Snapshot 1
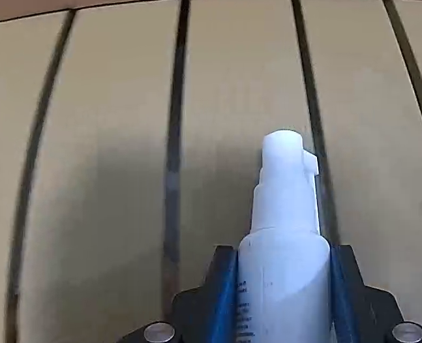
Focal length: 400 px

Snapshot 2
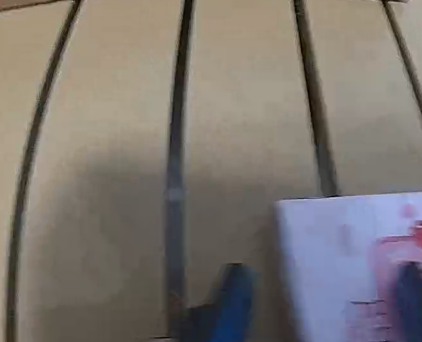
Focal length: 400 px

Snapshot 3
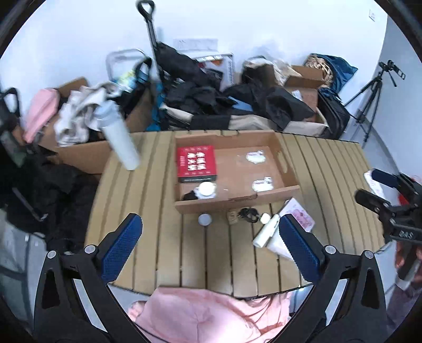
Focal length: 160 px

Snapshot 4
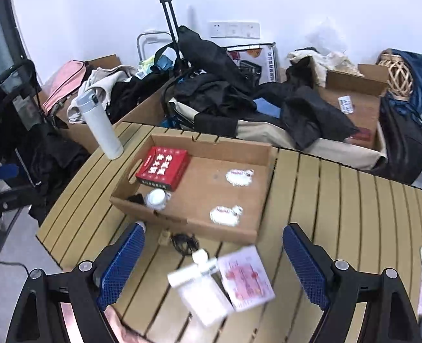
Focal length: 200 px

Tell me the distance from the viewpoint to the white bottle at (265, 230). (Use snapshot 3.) I'd say 13.8 inches.
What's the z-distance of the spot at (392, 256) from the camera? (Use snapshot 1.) Close to 5.5 inches.
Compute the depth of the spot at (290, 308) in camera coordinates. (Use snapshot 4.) I'd estimate 10.5 inches.
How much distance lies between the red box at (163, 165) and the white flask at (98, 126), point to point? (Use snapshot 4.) The distance is about 8.8 inches.
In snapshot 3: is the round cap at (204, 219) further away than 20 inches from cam no
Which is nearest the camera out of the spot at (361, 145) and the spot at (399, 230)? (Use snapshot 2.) Closer: the spot at (399, 230)
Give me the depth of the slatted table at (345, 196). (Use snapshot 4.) About 15.2 inches from the camera.
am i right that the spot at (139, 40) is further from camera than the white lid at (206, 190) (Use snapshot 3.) yes
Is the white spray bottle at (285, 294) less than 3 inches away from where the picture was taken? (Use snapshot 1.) no
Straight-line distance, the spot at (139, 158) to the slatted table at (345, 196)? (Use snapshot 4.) Approximately 20.2 inches.
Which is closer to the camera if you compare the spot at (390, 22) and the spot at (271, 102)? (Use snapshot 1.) The spot at (271, 102) is closest.
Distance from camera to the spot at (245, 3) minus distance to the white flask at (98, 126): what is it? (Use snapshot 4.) The gap is 6.8 inches.
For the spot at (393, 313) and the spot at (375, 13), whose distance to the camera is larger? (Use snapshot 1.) I'd go with the spot at (375, 13).
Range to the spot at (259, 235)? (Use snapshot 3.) I'd say 13.6 inches.
